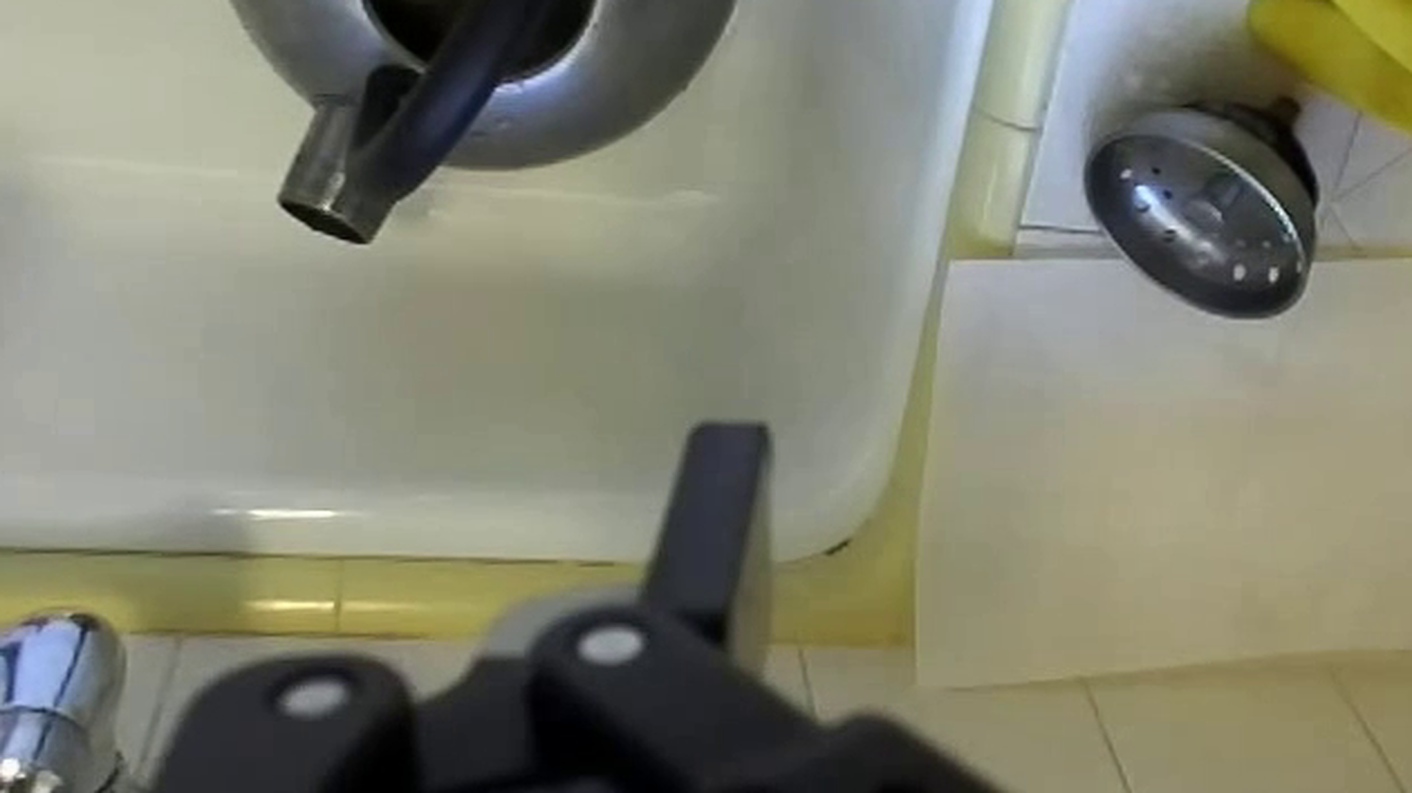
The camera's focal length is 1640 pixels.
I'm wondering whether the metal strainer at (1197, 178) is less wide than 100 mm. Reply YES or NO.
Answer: YES.
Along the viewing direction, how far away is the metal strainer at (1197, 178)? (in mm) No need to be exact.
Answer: 518
